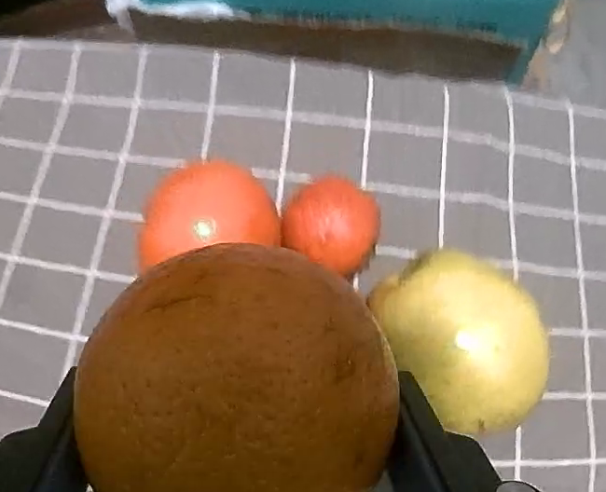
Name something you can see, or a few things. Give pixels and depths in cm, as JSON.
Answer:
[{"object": "yellow apple", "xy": [461, 354], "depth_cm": 19.9}, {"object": "brown-orange orange", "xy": [237, 410], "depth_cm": 7.9}]

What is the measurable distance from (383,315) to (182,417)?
0.146 metres

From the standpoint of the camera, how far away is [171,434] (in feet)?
0.258

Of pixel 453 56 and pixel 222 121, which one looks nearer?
pixel 222 121

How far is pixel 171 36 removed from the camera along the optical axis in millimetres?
447

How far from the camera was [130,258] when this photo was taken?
261 mm

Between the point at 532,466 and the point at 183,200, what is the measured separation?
190 millimetres

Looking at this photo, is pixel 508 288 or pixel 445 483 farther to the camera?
pixel 508 288

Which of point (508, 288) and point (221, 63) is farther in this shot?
point (221, 63)

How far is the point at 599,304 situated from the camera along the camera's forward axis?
27.1 cm

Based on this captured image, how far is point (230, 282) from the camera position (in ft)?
0.284

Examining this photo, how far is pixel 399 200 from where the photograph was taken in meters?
0.285

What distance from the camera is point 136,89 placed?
29.2 centimetres

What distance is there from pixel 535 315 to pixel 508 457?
0.072 metres

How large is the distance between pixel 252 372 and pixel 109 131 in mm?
240

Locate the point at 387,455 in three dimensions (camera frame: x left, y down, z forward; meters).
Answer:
(-0.016, 0.037, 0.097)

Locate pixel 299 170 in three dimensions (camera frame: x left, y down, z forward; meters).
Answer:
(0.001, -0.038, 0.287)

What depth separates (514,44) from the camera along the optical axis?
17.64 inches
